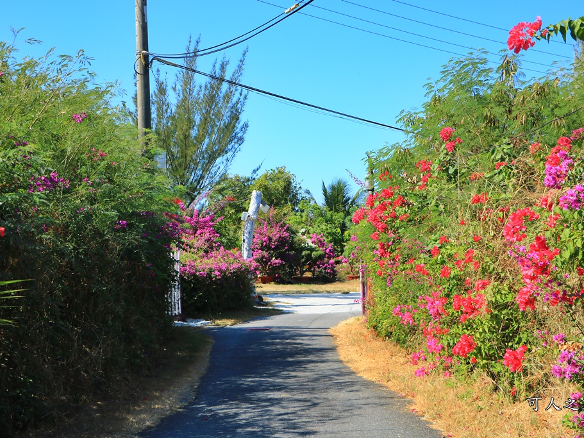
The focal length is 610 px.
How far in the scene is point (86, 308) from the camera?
7.34 meters

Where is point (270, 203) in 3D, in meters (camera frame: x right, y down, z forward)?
(-1.47, -1.04, 41.28)

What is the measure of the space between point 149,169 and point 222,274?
8093mm

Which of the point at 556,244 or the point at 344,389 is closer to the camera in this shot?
the point at 556,244

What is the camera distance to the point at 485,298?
20.2 ft

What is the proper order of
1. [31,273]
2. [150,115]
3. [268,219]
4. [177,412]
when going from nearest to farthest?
[31,273] < [177,412] < [150,115] < [268,219]

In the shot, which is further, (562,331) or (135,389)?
(135,389)

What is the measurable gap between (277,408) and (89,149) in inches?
168

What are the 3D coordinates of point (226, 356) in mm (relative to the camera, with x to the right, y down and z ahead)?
(-1243, 2608, 11604)

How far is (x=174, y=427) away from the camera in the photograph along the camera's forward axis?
667 centimetres

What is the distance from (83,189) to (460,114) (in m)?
6.98

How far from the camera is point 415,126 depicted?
1241 cm

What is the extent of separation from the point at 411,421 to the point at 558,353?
76.0 inches

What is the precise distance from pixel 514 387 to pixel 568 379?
1368 millimetres

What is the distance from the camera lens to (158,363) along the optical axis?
9.89 m

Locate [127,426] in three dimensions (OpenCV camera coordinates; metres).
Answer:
(-1.81, 2.28, 6.71)

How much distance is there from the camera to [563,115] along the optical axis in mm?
10532

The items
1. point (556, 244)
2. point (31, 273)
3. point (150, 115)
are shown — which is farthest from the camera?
point (150, 115)

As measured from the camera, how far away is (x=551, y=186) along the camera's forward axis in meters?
5.04

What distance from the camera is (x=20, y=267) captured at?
5692 mm

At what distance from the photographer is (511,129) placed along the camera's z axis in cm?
1091

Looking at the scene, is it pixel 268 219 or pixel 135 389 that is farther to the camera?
pixel 268 219

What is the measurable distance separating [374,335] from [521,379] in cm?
652
